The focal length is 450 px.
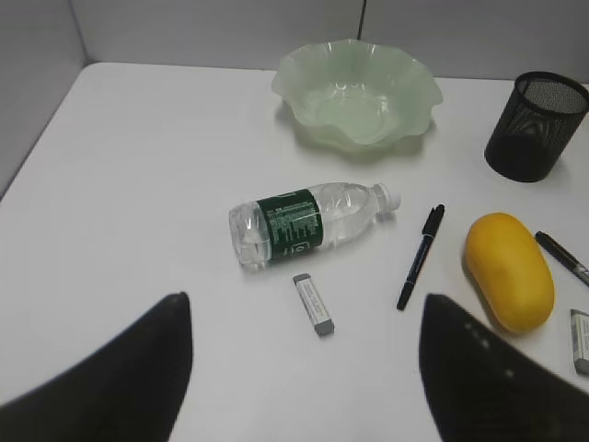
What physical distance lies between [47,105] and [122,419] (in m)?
0.588

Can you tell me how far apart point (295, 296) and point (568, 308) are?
256mm

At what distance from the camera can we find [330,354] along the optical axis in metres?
0.386

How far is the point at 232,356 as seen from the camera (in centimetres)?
37.9

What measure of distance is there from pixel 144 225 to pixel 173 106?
207 millimetres

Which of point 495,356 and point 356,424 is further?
point 356,424

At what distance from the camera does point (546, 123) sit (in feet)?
1.576

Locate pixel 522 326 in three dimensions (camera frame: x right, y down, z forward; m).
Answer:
(0.191, 0.103, 0.383)

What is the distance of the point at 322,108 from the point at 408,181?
0.166 meters

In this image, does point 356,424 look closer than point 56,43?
Yes

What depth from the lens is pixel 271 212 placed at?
16.15 inches

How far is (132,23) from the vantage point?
2.043ft

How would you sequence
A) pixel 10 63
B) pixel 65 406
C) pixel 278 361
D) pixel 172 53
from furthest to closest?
pixel 172 53, pixel 10 63, pixel 278 361, pixel 65 406

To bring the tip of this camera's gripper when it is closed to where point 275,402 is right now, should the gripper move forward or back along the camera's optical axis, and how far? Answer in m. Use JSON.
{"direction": "forward", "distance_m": 0.236}

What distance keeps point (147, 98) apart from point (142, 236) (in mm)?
241

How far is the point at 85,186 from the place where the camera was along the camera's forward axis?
0.500 m

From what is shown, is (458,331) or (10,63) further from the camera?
(10,63)

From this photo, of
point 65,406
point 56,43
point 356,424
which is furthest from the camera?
point 56,43

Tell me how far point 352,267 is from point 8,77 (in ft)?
1.362

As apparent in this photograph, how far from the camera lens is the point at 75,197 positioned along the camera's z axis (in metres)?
0.489

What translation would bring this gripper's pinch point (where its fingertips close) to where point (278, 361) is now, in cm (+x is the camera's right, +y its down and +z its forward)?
(-1.6, 10.0, 25.9)

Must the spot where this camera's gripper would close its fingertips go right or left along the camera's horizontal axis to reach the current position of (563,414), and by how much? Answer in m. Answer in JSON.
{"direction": "right", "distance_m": 0.037}

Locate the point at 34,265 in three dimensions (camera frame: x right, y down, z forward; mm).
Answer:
(-244, 58, 429)

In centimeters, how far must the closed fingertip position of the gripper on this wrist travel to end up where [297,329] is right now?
28.9

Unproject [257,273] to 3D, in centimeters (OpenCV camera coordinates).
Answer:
(-3.6, 6.7, 43.5)

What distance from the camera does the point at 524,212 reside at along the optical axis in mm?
509

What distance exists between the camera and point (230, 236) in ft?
1.521
